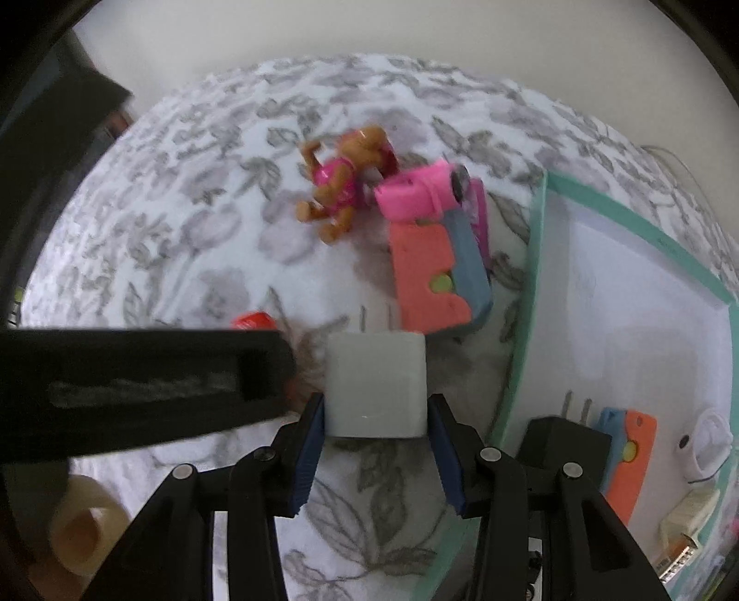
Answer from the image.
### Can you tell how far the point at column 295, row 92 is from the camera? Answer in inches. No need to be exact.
approximately 9 inches

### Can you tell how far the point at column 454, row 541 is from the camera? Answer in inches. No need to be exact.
approximately 3 inches

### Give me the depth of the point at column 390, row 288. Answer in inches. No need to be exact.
approximately 6 inches

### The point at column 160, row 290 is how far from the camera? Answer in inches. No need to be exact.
approximately 7 inches

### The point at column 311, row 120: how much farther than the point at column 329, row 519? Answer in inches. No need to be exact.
approximately 4 inches

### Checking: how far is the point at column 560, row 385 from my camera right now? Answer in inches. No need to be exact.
approximately 5 inches

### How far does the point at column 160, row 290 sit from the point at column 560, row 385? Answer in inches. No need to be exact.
approximately 10 inches

